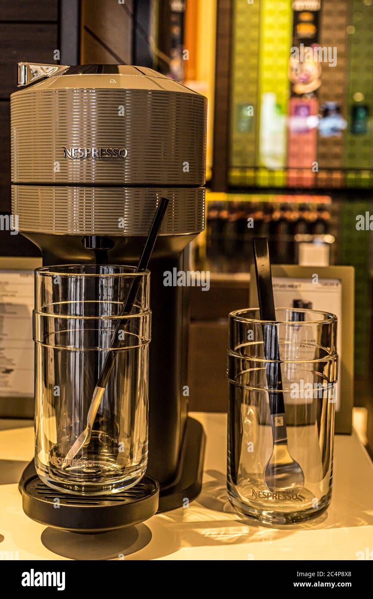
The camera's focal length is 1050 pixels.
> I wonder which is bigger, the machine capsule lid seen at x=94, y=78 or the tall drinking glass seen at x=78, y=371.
The tall drinking glass.
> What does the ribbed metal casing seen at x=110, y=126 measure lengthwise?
Approx. 5.2 inches.
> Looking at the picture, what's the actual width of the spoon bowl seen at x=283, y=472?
Approx. 1.1 inches.
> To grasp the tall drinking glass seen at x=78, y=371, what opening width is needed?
Approx. 2.9 inches.
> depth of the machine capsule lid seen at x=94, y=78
Approx. 28.6 inches.
